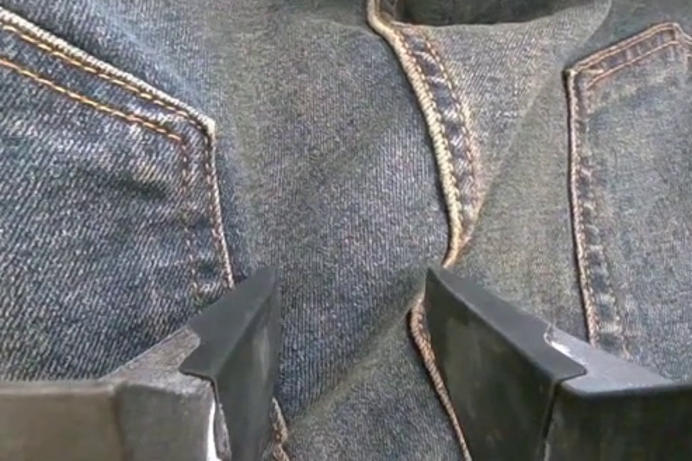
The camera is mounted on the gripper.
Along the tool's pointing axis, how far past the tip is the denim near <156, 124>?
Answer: 0.5 centimeters
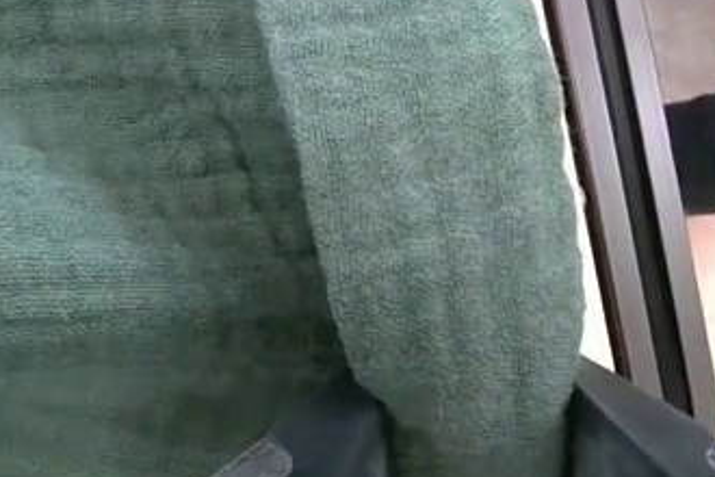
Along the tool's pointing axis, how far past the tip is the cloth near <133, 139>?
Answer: 0.8 centimeters
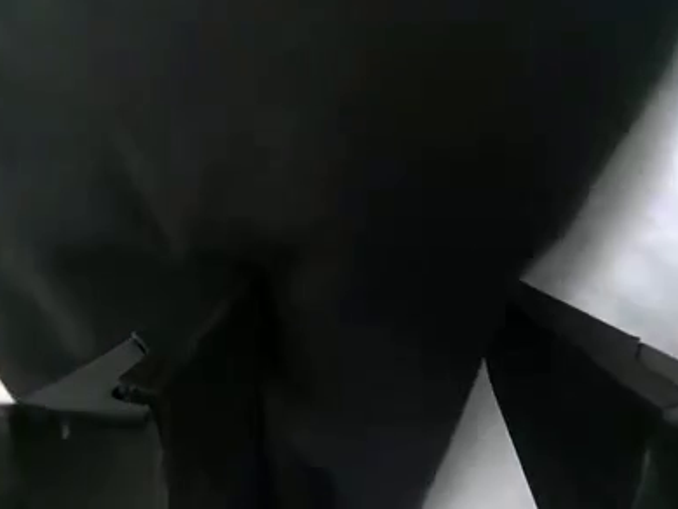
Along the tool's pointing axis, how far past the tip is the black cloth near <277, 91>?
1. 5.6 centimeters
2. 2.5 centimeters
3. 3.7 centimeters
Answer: 3.
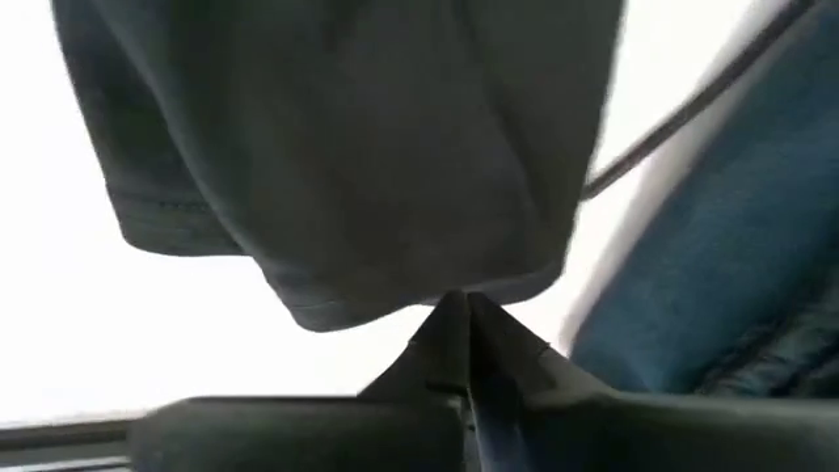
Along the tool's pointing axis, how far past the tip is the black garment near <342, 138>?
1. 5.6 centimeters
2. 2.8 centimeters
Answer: 2.
